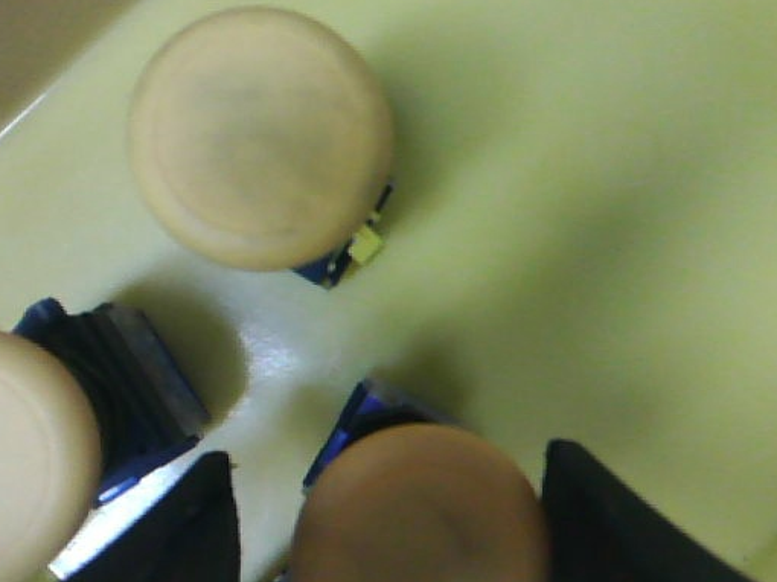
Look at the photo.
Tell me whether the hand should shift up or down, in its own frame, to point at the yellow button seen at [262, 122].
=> Up
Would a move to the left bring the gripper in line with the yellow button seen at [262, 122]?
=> Yep
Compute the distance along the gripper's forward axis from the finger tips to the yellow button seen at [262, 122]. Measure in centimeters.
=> Approximately 1.3 cm
